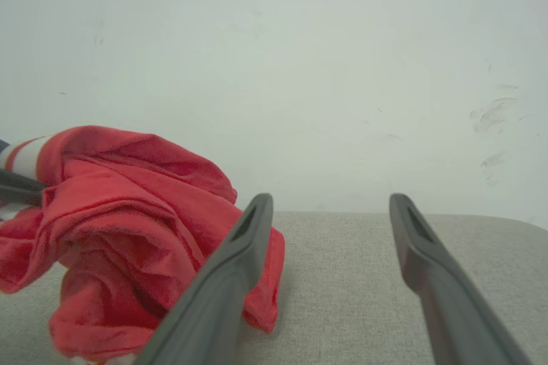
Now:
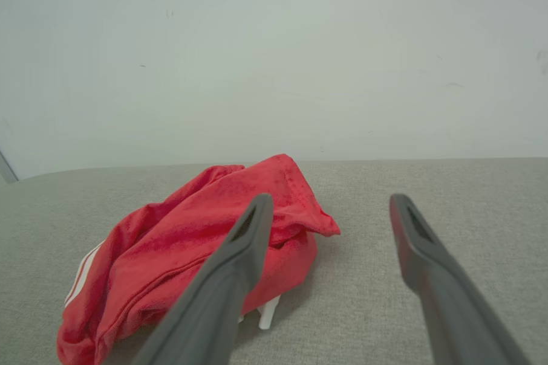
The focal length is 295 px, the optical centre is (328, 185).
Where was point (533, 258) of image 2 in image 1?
hidden
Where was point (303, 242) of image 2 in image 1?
hidden
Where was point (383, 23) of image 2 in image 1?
[324, 72]
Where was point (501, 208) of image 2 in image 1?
hidden
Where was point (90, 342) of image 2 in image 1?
moved
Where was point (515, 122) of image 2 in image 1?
[450, 175]
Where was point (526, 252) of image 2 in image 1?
hidden
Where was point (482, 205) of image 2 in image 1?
hidden
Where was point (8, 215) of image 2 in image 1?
out of view
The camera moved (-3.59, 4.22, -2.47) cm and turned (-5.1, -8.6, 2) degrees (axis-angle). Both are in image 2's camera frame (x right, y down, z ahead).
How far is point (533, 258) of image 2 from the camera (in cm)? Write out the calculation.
In image 1: hidden, so can't triangulate
Depth ≈ 25.0 cm
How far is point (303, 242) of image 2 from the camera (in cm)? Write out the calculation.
In image 1: hidden, so can't triangulate
Depth ≈ 24.3 cm
